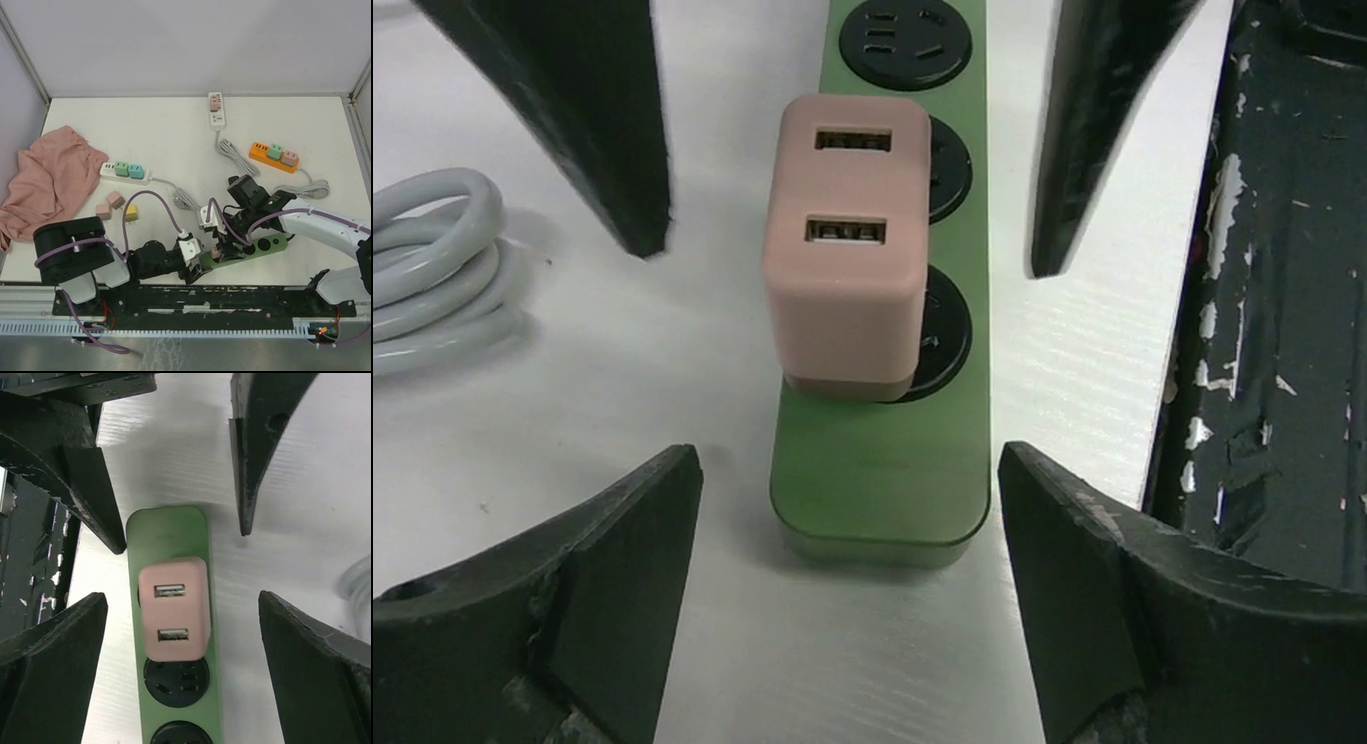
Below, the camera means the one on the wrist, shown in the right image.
Query: Which has the larger distance to the camera, the surface at x=1156, y=171 or the surface at x=1087, y=171?
Result: the surface at x=1156, y=171
Query: Between the surface at x=1338, y=377 and the surface at x=854, y=585, how far is it?
Result: roughly 137 mm
Query: which is nearer, the surface at x=929, y=622 or the surface at x=1338, y=377
Result: the surface at x=929, y=622
